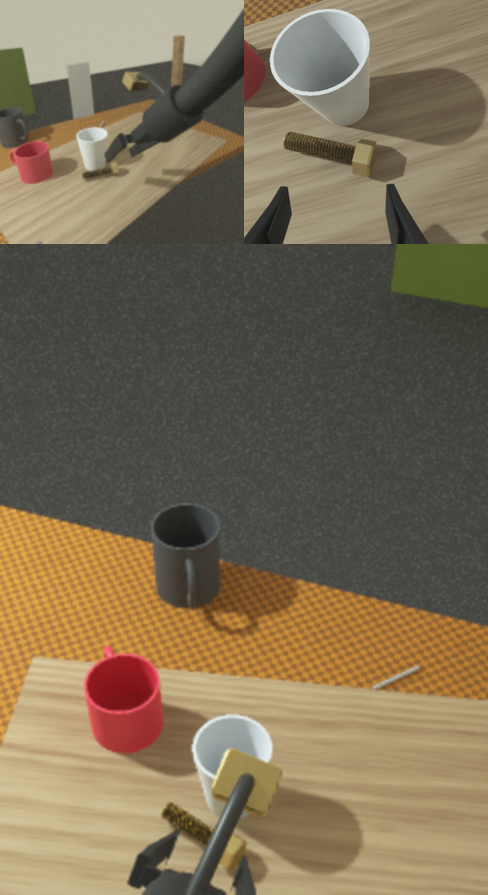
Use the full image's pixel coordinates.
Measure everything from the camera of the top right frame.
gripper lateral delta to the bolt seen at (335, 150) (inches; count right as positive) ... -0.2
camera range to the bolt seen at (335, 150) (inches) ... 9.1
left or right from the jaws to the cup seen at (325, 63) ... left
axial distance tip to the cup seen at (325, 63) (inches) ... 5.2
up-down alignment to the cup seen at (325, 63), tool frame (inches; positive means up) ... 2.7
